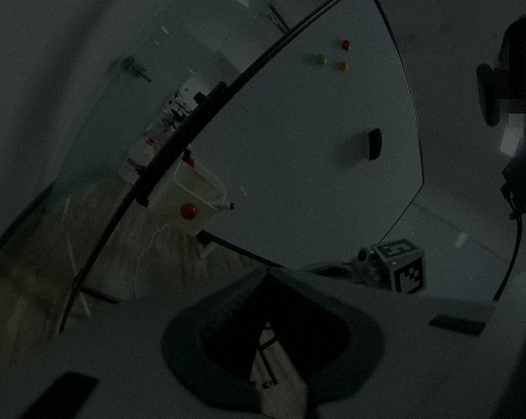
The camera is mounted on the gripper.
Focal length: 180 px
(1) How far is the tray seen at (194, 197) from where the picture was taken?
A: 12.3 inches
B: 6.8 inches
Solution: A: 12.3 inches
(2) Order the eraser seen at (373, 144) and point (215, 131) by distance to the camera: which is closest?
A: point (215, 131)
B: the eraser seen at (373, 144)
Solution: A: point (215, 131)
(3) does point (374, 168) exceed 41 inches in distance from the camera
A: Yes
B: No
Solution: B: No
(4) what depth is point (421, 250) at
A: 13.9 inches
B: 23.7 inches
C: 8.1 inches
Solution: C: 8.1 inches
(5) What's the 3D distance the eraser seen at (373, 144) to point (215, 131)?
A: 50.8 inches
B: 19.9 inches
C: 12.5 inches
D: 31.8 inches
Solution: B: 19.9 inches
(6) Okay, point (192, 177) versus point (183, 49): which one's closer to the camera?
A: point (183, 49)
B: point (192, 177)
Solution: B: point (192, 177)
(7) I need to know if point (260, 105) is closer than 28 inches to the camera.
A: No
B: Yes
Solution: B: Yes
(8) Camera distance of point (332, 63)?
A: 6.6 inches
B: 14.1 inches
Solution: B: 14.1 inches
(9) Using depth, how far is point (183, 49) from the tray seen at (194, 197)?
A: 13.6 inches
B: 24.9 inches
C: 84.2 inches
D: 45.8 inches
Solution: D: 45.8 inches
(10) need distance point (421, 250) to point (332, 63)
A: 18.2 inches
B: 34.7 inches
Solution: A: 18.2 inches
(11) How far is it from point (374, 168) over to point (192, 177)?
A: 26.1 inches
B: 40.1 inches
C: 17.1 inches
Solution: A: 26.1 inches
